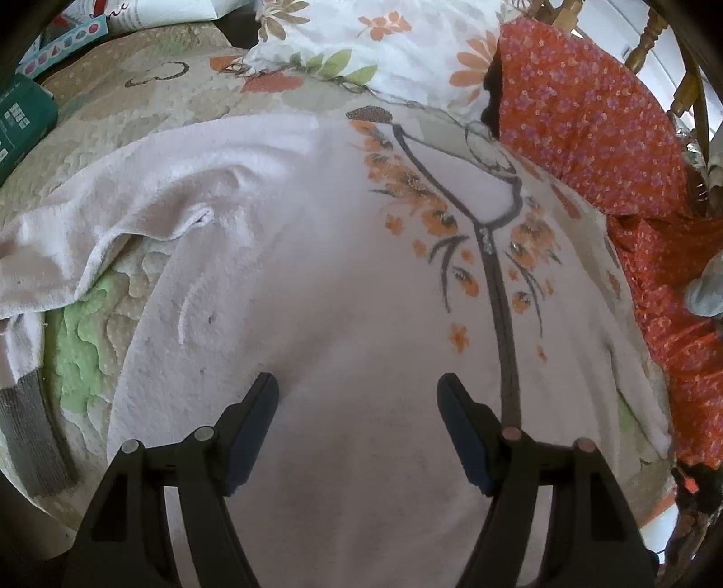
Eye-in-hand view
Relative to the spot at pixel x=363, y=263, the spot at pixel x=340, y=161 is further back by 51 mm.
From where the picture was taken, the spot at pixel x=334, y=65 is about 309 mm away.
From the viewpoint of this photo, the spot at pixel x=277, y=492 is 107 mm away.
